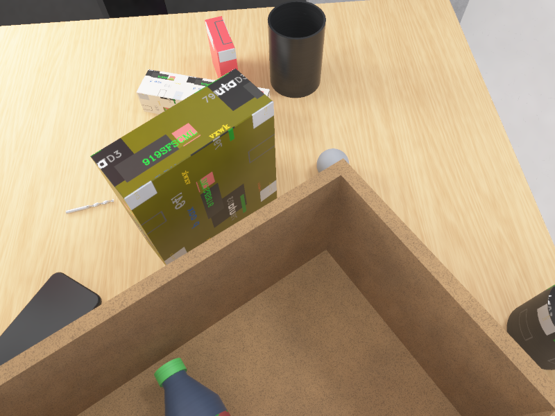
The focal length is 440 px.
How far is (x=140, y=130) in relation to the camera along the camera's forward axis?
39.8 centimetres

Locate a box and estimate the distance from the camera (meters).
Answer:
(220, 46), 0.603 meters

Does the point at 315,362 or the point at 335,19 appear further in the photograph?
the point at 335,19

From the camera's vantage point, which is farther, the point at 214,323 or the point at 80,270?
the point at 80,270

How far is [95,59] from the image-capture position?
0.71 m

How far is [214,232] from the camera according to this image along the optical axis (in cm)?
51.7

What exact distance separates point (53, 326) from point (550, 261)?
1.926 feet

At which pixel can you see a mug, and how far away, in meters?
(294, 53), 0.590 meters

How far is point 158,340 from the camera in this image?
431mm

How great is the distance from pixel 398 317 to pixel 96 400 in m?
0.33

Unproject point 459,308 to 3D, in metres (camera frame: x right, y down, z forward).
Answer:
(0.140, 0.077, 0.337)

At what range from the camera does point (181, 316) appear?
0.42 meters

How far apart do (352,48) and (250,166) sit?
36.0cm

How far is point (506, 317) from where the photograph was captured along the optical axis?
0.50 metres

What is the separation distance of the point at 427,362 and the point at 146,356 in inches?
11.31

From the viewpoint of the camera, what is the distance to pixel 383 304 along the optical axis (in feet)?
1.55

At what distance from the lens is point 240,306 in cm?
50.6

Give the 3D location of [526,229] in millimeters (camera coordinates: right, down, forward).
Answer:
(314, 27, 551)

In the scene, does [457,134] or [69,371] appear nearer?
[69,371]
